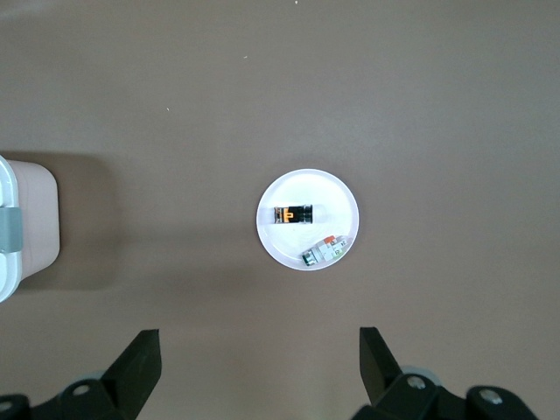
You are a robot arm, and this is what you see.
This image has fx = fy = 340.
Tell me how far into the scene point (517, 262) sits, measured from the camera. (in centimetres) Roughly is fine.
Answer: 63
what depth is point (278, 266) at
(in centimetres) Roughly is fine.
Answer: 63
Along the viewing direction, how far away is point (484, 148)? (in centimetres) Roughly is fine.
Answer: 61
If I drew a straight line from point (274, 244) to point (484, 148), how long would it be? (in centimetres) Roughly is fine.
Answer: 42
